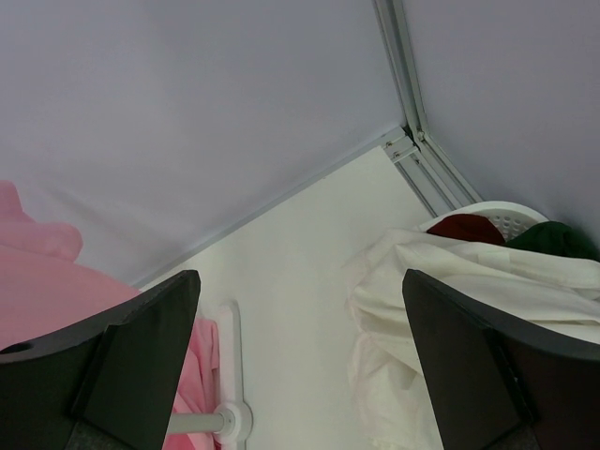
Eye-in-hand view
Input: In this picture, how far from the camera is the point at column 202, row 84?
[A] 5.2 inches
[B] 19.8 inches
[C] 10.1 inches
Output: B
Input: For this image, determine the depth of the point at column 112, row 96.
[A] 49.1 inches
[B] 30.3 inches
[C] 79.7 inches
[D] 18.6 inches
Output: D
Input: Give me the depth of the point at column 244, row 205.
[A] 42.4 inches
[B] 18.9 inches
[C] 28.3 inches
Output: C
